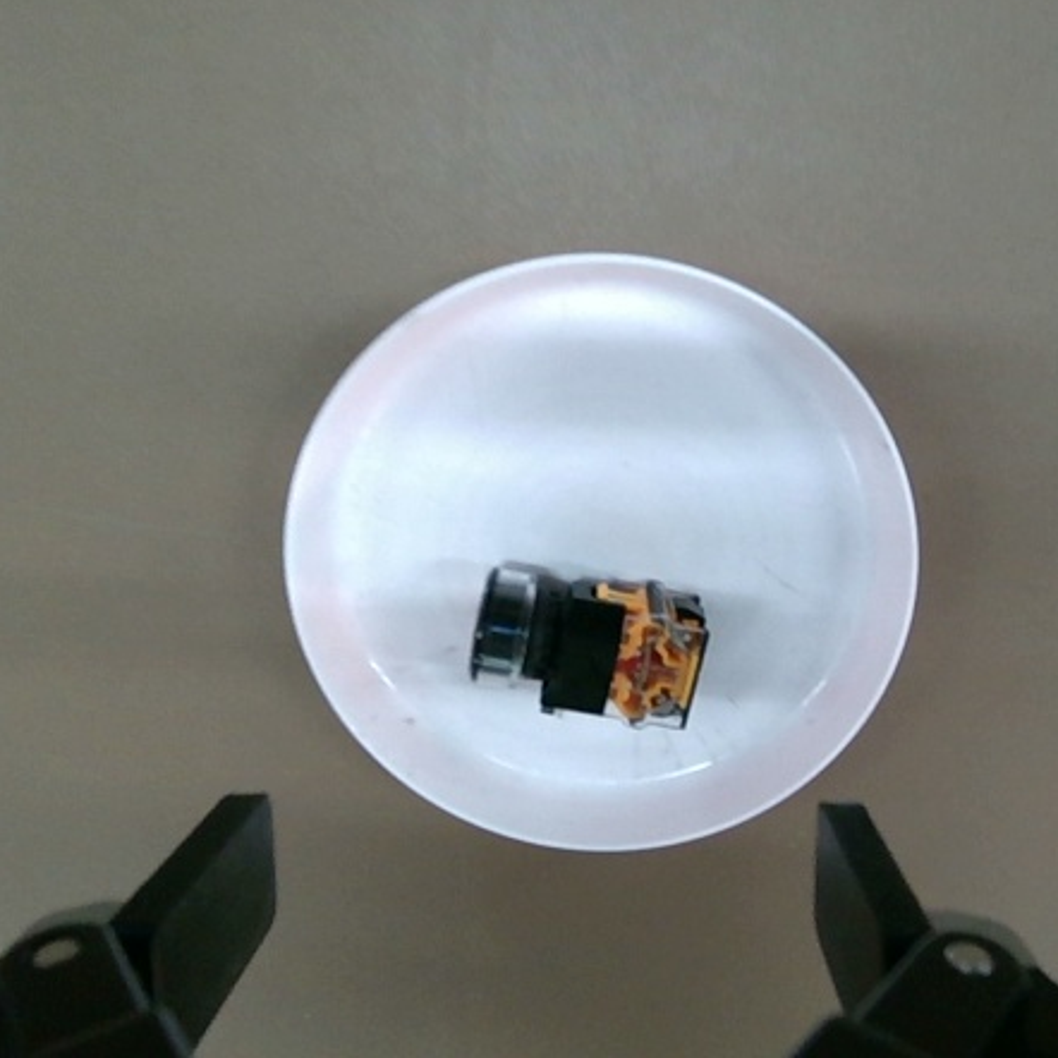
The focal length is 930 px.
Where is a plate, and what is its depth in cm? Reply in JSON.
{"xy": [563, 388], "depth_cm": 27.5}
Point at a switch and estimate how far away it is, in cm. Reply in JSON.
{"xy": [590, 654], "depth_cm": 26.7}
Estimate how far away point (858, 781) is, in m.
0.307
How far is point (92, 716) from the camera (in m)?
0.310
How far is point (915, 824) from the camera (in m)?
0.311
